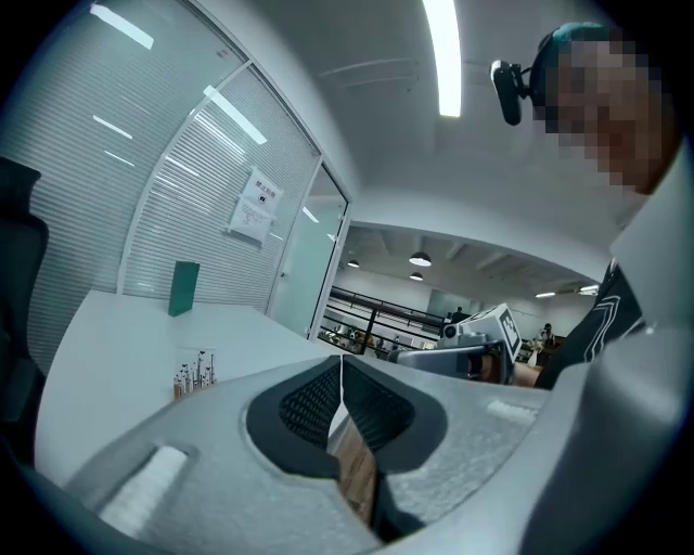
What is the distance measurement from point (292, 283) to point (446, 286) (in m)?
4.844

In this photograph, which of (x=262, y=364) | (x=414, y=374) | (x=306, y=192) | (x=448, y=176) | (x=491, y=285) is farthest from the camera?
(x=491, y=285)

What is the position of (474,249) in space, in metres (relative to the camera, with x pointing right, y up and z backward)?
(3.816, 0.753, -4.097)

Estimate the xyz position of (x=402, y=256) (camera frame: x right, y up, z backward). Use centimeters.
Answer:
(184.7, 61.1, -510.8)

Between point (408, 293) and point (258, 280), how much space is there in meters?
4.616

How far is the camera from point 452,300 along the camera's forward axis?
15.081 ft

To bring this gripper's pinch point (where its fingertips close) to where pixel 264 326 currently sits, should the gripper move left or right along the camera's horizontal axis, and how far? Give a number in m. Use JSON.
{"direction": "left", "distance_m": 0.497}

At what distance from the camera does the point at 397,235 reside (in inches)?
196.54

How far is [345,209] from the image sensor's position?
2.431m

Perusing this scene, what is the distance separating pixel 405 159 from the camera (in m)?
2.415

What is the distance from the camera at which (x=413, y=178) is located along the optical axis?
230.3 centimetres

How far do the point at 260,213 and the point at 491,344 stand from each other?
1411mm

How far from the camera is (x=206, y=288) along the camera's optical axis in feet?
2.910

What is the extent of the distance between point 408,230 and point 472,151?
181.2 cm

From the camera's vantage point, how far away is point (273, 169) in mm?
1140

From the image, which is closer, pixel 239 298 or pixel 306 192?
pixel 239 298

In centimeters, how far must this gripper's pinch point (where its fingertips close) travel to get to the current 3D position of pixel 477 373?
15.6

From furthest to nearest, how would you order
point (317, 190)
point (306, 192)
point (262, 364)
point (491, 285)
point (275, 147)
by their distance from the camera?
point (491, 285)
point (317, 190)
point (306, 192)
point (275, 147)
point (262, 364)

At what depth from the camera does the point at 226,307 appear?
37.94 inches

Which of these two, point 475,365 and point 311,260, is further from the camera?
point 311,260

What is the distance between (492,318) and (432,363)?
0.350 feet

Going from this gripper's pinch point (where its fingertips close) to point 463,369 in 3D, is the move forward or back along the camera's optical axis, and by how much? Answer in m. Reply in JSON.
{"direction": "forward", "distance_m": 0.022}

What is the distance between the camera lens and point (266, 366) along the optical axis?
535 millimetres

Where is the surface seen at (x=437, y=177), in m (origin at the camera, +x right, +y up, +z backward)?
(1.445, 1.547, -2.153)

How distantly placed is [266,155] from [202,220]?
27.76 inches

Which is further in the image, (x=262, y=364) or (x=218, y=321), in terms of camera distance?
(x=218, y=321)

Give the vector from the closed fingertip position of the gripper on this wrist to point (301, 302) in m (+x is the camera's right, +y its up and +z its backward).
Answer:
(-0.548, -0.291, -1.857)
